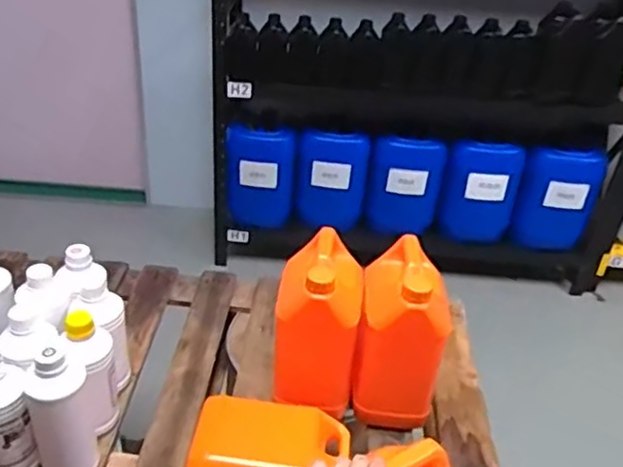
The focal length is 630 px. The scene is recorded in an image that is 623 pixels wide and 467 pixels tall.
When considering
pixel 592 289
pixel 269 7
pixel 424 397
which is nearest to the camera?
pixel 424 397

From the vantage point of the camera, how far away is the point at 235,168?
2.358 meters

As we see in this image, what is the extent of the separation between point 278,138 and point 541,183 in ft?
3.181

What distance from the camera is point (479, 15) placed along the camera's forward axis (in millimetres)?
2183

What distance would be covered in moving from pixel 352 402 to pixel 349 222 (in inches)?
58.33

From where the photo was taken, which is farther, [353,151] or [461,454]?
[353,151]

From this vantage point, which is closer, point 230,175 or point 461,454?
point 461,454

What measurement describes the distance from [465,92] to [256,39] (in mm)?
779

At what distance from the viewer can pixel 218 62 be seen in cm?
217.2

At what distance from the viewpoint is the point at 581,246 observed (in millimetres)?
2508

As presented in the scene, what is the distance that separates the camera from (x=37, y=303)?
101.8 cm

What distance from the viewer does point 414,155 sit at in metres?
2.345

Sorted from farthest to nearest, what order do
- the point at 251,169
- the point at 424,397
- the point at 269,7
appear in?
1. the point at 251,169
2. the point at 269,7
3. the point at 424,397

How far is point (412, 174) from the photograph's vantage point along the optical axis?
2.383 metres

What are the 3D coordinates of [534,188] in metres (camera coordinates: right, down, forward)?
(0.811, -0.165, 2.353)

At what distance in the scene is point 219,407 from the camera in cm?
96.1

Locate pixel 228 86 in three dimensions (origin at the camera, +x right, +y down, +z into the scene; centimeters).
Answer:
(-29.3, -51.7, 221.4)

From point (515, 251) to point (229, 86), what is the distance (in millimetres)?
1324

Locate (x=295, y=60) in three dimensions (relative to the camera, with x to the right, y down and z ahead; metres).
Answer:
(-0.056, -0.611, 2.230)

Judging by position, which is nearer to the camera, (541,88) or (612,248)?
(541,88)

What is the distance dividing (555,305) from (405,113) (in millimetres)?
1038

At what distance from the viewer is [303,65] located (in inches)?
88.12

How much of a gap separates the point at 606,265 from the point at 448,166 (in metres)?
0.787
